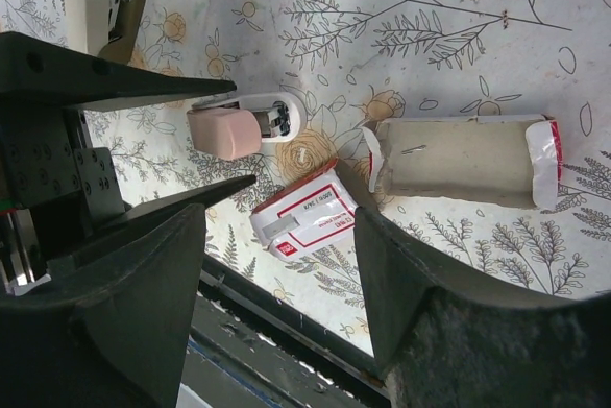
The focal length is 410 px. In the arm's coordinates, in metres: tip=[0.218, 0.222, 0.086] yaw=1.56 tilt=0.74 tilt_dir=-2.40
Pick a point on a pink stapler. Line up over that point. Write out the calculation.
Pink stapler: pixel (229, 128)
Going straight down, the gripper lands at: (362, 151)
Error right in the picture ≈ -0.049 m
Error up in the picture ≈ 0.016 m
Picture right, in the arm's axes = (cos(yaw), sin(yaw)) = (cos(1.56), sin(1.56)) = (0.011, 1.000)
Picture up, in the arm's axes = (-sin(yaw), cos(yaw)) = (-1.000, 0.011)
Move = error right × picture right + error up × picture up = -0.049 × (0.011, 1.000) + 0.016 × (-1.000, 0.011) = (-0.017, -0.049) m
Goal = tip + move = (0.218, 0.222) + (-0.017, -0.049) = (0.201, 0.173) m
Distance to move = √((-0.017)² + (-0.049)²) = 0.052 m
Lined up before the move (within 0.02 m)? 0.052 ≥ 0.02, so no
